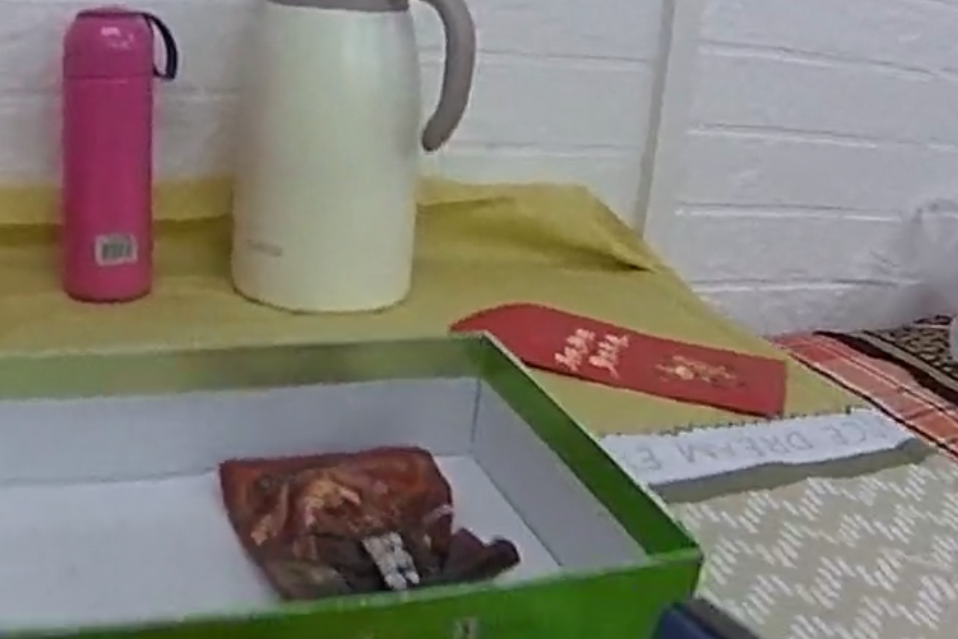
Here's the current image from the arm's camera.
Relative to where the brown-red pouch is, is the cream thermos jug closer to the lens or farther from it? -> Farther.
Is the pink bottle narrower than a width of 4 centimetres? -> No.
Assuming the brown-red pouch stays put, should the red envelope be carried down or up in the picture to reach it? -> Down.
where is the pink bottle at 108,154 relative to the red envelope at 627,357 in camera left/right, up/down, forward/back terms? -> Left 34.5 centimetres, up 13.6 centimetres and forward 0.9 centimetres.
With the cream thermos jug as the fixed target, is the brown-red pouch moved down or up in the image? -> Up.
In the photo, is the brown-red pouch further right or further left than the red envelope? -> Left.
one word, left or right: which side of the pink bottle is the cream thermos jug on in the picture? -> Right.
